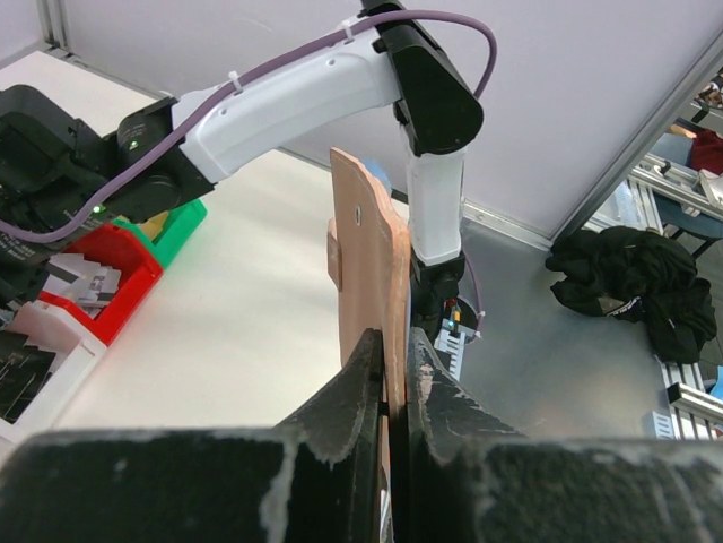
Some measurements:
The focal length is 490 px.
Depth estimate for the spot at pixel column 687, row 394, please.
765 millimeters.
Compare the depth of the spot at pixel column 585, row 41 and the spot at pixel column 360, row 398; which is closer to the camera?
The spot at pixel column 360, row 398.
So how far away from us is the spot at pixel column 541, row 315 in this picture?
820 millimeters.
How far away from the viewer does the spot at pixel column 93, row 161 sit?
394 millimeters.
